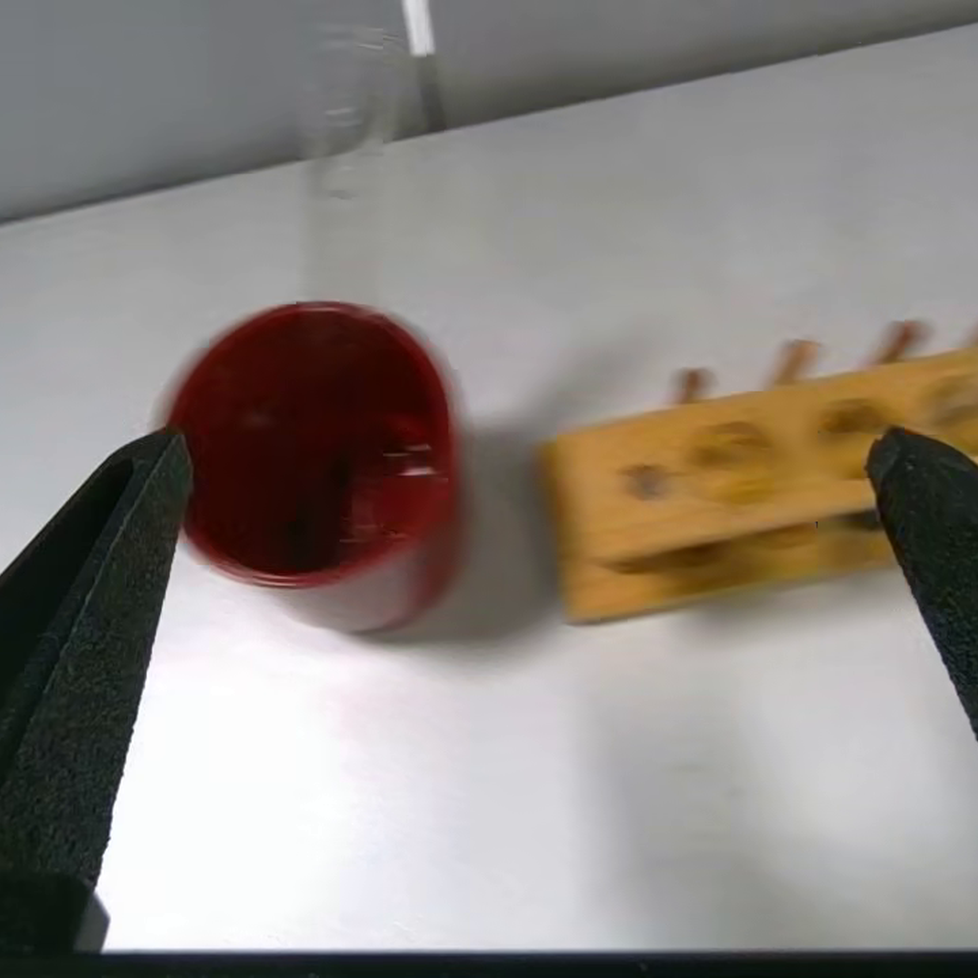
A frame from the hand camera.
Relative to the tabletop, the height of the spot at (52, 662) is 22.1 centimeters.
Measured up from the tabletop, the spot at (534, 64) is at 1.7 centimeters.
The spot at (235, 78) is 4.3 centimeters above the tabletop.
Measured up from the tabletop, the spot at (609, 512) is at 8.8 centimeters.
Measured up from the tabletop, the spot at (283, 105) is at 2.5 centimeters.
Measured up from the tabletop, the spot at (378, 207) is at 0.0 centimeters.
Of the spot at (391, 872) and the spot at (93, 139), the spot at (391, 872) is lower.
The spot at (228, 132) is 1.8 centimeters above the tabletop.
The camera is 29.5 centimeters above the tabletop.
